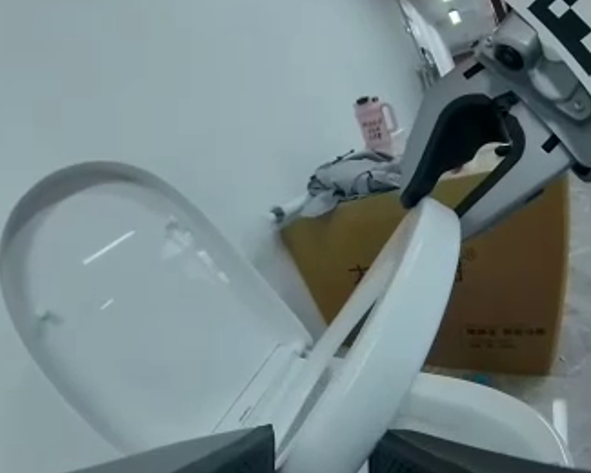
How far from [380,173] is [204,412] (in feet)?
2.15

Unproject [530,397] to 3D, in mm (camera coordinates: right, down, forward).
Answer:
(705, 449, 554)

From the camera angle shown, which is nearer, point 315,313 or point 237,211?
point 237,211

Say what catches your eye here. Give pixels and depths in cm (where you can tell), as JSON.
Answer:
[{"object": "seat", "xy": [380, 326]}, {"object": "lid", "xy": [115, 301], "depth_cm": 38.3}]

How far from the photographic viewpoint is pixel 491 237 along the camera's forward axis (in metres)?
0.54

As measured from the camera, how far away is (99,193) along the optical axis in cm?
41.9

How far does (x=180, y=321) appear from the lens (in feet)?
1.44

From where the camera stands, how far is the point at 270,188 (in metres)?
0.93

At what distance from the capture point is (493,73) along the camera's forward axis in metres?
0.14

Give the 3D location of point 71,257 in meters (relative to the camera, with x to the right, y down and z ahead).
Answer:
(-0.341, 0.017, 0.362)

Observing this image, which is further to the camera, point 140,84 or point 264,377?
point 140,84

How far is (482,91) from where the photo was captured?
0.487 ft

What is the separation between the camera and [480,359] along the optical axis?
0.71m

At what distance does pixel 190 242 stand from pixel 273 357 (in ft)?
0.92

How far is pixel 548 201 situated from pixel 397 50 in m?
2.68

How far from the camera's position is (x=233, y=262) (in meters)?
0.52

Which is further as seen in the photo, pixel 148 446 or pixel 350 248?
pixel 350 248

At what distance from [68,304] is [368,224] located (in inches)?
26.04
